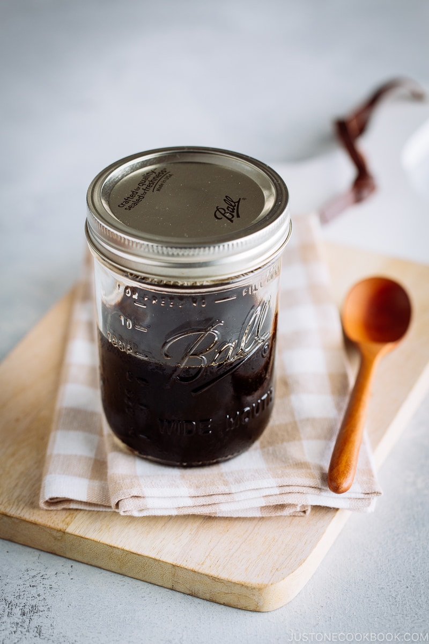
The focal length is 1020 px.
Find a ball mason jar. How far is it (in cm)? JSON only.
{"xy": [189, 299], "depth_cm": 40.9}
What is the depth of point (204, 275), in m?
0.401
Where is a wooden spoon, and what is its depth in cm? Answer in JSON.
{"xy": [372, 341], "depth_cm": 53.6}
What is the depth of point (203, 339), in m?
0.420
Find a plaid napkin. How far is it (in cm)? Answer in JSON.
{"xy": [243, 475], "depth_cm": 45.8}
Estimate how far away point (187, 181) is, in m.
0.438
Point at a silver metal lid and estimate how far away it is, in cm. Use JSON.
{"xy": [189, 213], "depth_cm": 41.8}
